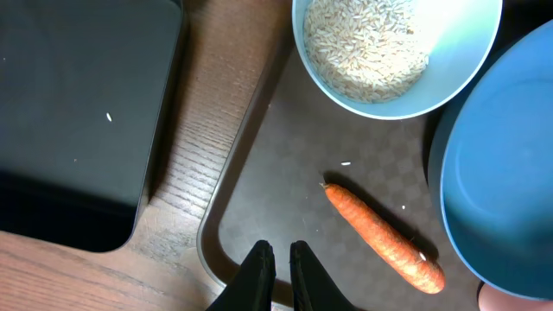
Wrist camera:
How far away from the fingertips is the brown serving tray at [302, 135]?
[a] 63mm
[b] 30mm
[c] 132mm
[c] 132mm
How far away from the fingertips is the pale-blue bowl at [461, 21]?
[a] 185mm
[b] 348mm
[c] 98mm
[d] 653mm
[a] 185mm
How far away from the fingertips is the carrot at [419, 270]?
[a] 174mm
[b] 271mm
[a] 174mm
